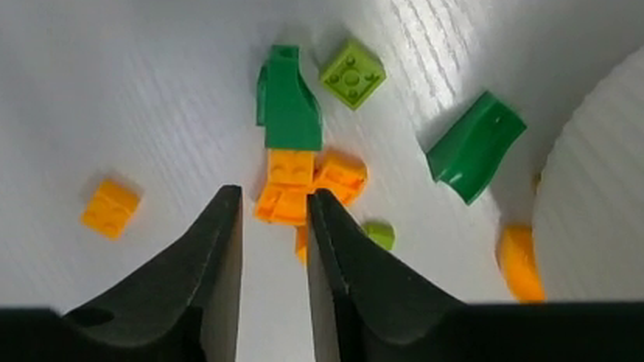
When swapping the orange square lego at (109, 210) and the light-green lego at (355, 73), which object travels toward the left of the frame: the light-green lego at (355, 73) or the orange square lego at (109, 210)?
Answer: the light-green lego
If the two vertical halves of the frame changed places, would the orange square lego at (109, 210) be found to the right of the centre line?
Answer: yes
